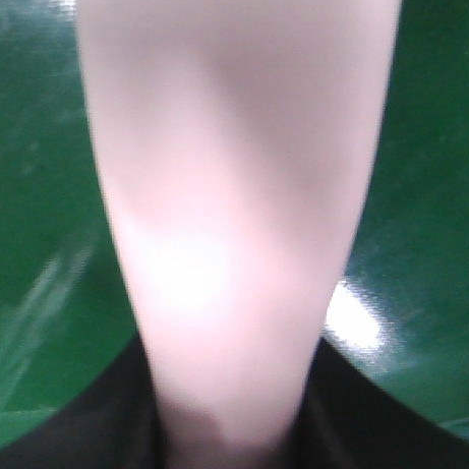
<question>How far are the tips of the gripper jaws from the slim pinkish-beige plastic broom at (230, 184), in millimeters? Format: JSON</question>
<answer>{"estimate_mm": 59}</answer>
